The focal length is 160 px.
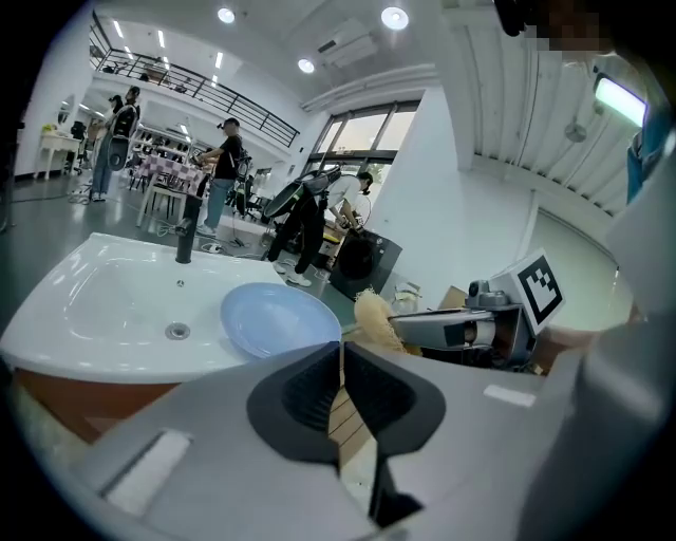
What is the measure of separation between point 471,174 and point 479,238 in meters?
0.931

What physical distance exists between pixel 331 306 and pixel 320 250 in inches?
44.44

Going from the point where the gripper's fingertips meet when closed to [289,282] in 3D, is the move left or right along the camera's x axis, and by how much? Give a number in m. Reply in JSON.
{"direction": "left", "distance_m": 0.546}

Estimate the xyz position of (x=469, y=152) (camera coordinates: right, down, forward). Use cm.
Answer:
(162.1, -142.4, 142.0)

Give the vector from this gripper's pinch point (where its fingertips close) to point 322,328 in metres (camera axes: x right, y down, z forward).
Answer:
(-0.047, 0.087, 0.238)

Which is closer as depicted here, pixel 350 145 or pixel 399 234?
pixel 399 234

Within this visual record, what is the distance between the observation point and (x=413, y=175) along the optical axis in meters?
2.245

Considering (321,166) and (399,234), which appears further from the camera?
(321,166)

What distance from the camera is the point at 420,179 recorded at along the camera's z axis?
2.168 m

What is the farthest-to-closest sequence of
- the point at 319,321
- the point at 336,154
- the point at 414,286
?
1. the point at 336,154
2. the point at 414,286
3. the point at 319,321

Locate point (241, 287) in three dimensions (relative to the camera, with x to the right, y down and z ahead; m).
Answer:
(-0.217, 0.048, 0.319)

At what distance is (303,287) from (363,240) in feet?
2.883

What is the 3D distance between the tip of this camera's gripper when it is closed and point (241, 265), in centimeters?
50.0

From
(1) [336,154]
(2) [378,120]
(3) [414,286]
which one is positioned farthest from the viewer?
(1) [336,154]

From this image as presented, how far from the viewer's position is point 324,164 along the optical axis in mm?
4053

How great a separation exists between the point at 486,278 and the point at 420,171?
1.835 metres

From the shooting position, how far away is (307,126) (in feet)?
14.519

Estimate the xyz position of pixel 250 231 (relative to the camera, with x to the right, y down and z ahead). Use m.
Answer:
(-1.597, -0.614, 2.622)

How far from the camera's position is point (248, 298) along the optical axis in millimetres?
324

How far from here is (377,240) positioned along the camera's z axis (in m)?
1.747

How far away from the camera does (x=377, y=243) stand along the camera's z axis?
1746 mm

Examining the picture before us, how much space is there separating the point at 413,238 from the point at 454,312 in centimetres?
230.2

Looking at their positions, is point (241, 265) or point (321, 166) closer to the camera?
point (241, 265)

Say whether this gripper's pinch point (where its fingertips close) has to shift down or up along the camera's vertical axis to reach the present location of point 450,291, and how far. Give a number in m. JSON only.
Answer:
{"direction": "down", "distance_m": 0.270}

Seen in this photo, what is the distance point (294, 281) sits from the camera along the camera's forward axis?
1714 millimetres

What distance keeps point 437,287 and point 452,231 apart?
78.1 centimetres

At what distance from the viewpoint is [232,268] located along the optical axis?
444 millimetres
